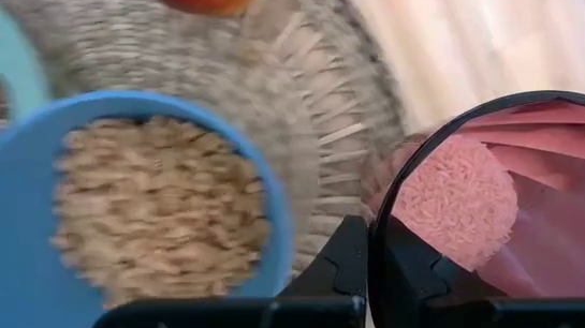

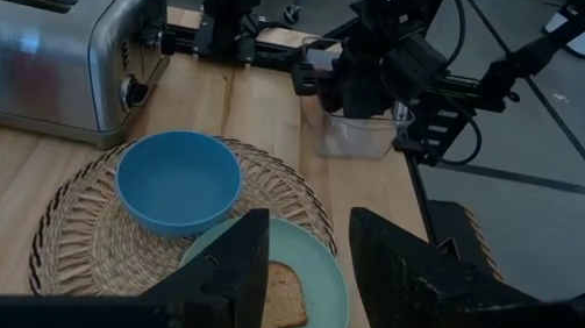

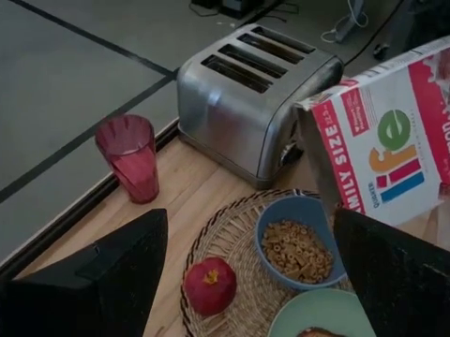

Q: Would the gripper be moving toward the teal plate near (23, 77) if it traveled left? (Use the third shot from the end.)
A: Yes.
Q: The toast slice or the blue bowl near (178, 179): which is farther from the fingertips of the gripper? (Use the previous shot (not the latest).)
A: blue bowl
